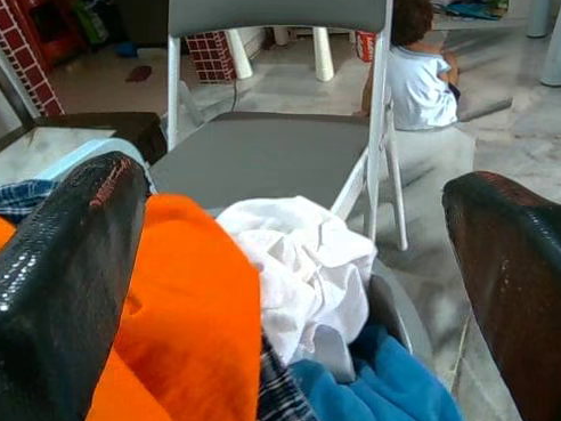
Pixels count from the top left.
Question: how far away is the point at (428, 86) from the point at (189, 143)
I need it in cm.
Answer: Straight line: 85.4cm.

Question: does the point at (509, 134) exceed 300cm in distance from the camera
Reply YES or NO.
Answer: NO

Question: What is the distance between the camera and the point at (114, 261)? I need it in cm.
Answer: Roughly 8.5cm from the viewpoint.

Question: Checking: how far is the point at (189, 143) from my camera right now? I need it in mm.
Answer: Estimated at 906mm.

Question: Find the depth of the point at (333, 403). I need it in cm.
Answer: 20.4cm, roughly.

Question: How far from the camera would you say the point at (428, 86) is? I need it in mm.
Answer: It's 1416mm away.

